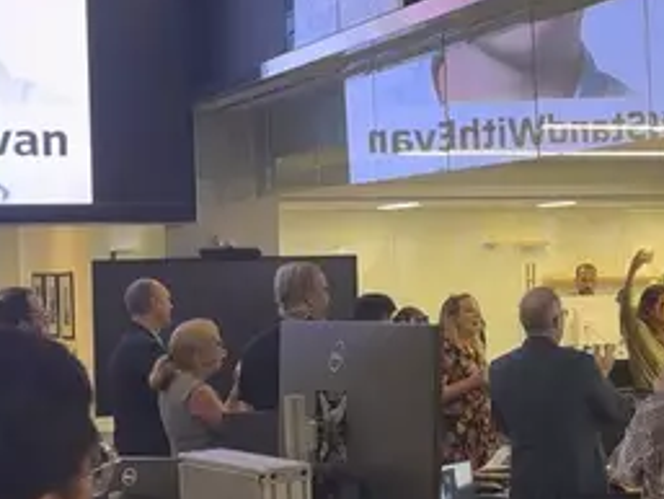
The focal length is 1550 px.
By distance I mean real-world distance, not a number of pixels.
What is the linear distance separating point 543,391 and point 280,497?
11.8 feet

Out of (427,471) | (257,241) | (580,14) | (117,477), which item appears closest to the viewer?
(427,471)

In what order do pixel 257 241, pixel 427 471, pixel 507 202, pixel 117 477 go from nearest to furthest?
pixel 427 471 → pixel 117 477 → pixel 507 202 → pixel 257 241

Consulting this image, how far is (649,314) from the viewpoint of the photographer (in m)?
6.93

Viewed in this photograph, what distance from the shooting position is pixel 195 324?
19.5 ft

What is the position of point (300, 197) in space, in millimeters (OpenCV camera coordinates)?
(-206, -347, 10378)

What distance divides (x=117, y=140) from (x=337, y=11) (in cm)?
202

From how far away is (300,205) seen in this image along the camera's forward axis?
35.1 feet

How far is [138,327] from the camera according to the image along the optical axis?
24.3ft

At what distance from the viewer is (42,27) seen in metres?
8.70

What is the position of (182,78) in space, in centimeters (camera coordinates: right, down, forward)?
(-94, -108, 979)

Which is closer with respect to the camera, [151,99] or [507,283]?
[151,99]

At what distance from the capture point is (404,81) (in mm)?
8032

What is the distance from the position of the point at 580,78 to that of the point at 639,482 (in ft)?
7.20

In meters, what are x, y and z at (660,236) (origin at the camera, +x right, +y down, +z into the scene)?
(1.99, -0.08, 9.33)

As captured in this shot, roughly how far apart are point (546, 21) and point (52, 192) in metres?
3.36

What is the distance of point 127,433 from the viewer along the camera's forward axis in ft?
23.4

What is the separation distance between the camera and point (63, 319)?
13427 millimetres

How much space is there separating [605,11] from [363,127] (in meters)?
2.65

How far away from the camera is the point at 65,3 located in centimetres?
879

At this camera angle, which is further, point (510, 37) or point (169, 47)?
point (169, 47)

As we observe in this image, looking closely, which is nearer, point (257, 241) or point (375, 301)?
point (375, 301)

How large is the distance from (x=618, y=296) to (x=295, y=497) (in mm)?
8186
